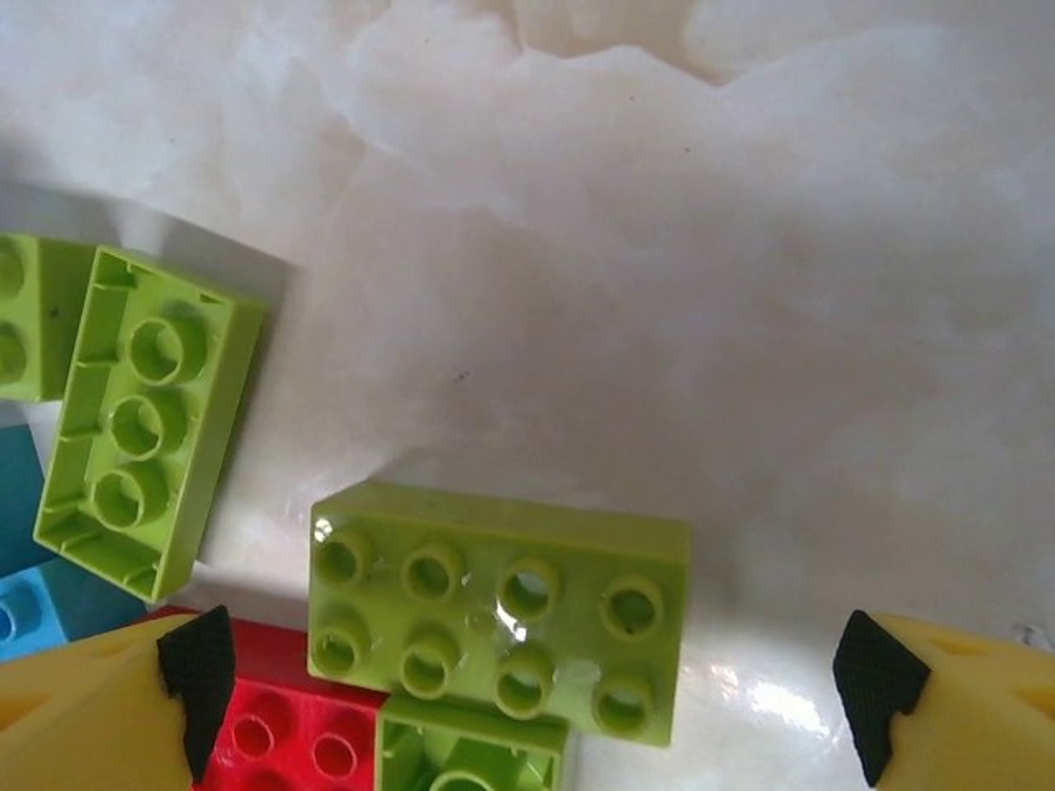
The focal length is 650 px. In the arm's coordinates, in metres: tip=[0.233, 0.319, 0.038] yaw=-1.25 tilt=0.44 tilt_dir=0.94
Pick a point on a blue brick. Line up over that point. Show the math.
Blue brick: pixel (25, 610)
Where the gripper would land: (548, 617)
Error right in the image ≈ -0.106 m
Error up in the image ≈ -0.009 m
Image right, in the arm's axes = (cos(yaw), sin(yaw)) = (cos(-1.25), sin(-1.25)) = (0.315, -0.949)
Image up, in the arm's axes = (-sin(yaw), cos(yaw)) = (0.949, 0.315)
Move = error right · image right + error up · image up = -0.106 · (0.315, -0.949) + (-0.009) · (0.949, 0.315) = (-0.042, 0.098) m
Target = tip + move = (0.233, 0.319) + (-0.042, 0.098) = (0.191, 0.417) m
Length of the move = √((-0.042)² + 0.098²) = 0.107 m
Lined up before moving (within 0.02 m)? 0.107 ≥ 0.02, so no
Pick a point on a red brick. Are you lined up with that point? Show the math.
Red brick: pixel (305, 742)
Where the gripper would land: (548, 617)
Error right in the image ≈ -0.046 m
Error up in the image ≈ -0.030 m
Image right, in the arm's axes = (cos(yaw), sin(yaw)) = (cos(-1.25), sin(-1.25)) = (0.315, -0.949)
Image up, in the arm's axes = (-sin(yaw), cos(yaw)) = (0.949, 0.315)
Move = error right · image right + error up · image up = -0.046 · (0.315, -0.949) + (-0.030) · (0.949, 0.315) = (-0.043, 0.034) m
Target = tip + move = (0.233, 0.319) + (-0.043, 0.034) = (0.190, 0.353) m
Length of the move = √((-0.043)² + 0.034²) = 0.055 m
Lined up (within 0.02 m)? 0.055 ≥ 0.02, so no
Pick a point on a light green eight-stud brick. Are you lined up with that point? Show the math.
Light green eight-stud brick: pixel (495, 608)
Where the gripper would land: (548, 617)
Error right in the image ≈ -0.009 m
Error up in the image ≈ 0.000 m
Image right, in the arm's axes = (cos(yaw), sin(yaw)) = (cos(-1.25), sin(-1.25)) = (0.315, -0.949)
Image up, in the arm's axes = (-sin(yaw), cos(yaw)) = (0.949, 0.315)
Move = error right · image right + error up · image up = -0.009 · (0.315, -0.949) + 0.000 · (0.949, 0.315) = (-0.003, 0.009) m
Target = tip + move = (0.233, 0.319) + (-0.003, 0.009) = (0.230, 0.328) m
Length of the move = √((-0.003)² + 0.009²) = 0.009 m
Lined up (within 0.02 m)? 0.009 < 0.02, so yes
